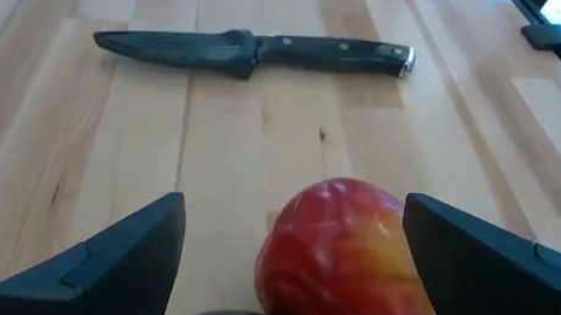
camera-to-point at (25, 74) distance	21.8 centimeters
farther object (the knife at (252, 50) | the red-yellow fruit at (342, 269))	The knife
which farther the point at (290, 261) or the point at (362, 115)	The point at (362, 115)
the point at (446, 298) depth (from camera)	8.9 centimeters
